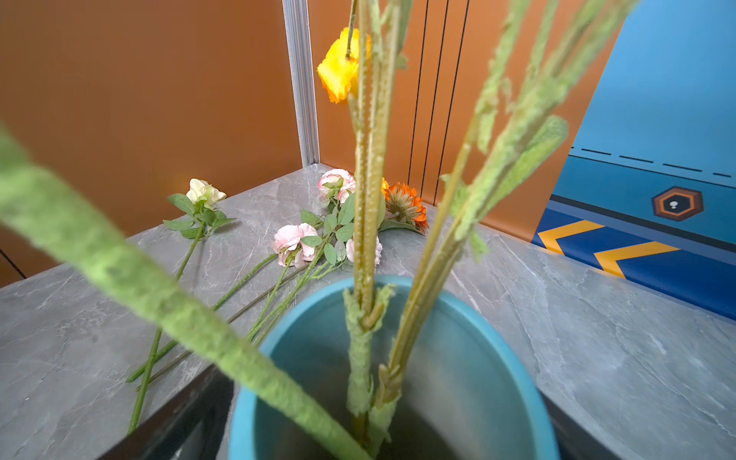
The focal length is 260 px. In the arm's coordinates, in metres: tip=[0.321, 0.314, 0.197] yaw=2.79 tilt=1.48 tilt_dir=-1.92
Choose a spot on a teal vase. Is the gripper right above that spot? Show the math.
Teal vase: pixel (498, 339)
Spot straight below the gripper: (356, 369)
Gap right in the image ≈ 0.040 m
Gap up in the image ≈ -0.008 m, ignoring height (the point only appears above the landing spot because of the viewpoint)
Image right, in the arm's axes = (cos(yaw), sin(yaw)) = (cos(2.79), sin(2.79)) = (-0.939, 0.344)
Image up, in the arm's axes = (-sin(yaw), cos(yaw)) = (-0.344, -0.939)
Move = gap right × image right + gap up × image up = 0.040 × (-0.939, 0.344) + (-0.008) × (-0.344, -0.939) = (-0.035, 0.021) m
Target = tip + move = (0.321, 0.314) + (-0.035, 0.021) = (0.286, 0.335) m
Distance to move = √((-0.035)² + 0.021²) = 0.041 m
Lined up (within 0.02 m)? 0.041 ≥ 0.02, so no
